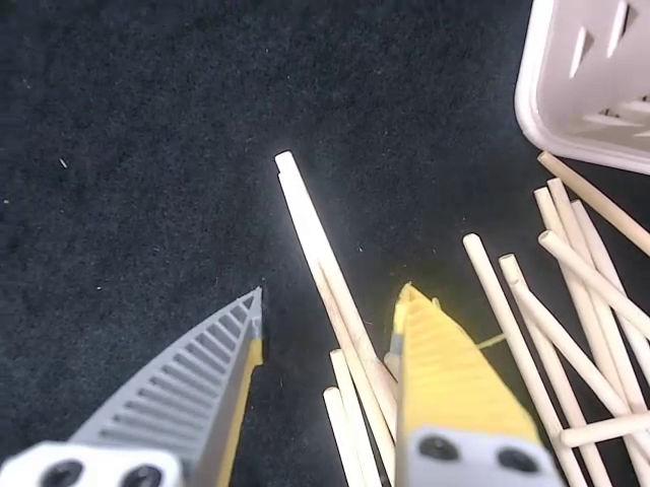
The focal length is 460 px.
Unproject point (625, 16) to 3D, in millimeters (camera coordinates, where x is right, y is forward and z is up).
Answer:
(78, 115, 56)

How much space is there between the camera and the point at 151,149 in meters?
0.16

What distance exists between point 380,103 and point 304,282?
0.07 meters

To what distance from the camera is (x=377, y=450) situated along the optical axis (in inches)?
6.31

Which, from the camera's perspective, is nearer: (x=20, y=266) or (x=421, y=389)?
(x=421, y=389)

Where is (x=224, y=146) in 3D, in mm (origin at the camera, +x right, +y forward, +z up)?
(-31, 162, 32)

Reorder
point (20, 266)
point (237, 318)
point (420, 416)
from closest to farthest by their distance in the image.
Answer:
1. point (420, 416)
2. point (237, 318)
3. point (20, 266)

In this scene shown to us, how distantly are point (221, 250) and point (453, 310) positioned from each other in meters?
0.09

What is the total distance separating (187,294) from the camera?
0.530ft

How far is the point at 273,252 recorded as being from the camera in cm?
16.2

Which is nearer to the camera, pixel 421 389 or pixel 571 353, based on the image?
pixel 421 389

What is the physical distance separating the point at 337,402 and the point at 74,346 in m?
0.09

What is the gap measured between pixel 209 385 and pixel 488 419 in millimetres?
55

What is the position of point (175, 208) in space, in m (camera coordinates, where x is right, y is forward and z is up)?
(-0.048, 0.161, 0.010)

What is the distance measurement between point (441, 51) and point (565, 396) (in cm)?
12.9

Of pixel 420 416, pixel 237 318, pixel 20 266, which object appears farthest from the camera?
pixel 20 266

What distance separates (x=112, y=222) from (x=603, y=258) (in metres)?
0.17

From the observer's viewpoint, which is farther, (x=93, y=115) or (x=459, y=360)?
(x=93, y=115)

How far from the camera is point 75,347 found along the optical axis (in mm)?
161

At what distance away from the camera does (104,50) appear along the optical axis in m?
0.16

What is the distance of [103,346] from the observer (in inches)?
6.34

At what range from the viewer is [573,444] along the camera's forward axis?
16.4cm

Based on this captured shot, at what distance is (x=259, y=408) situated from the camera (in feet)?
0.53
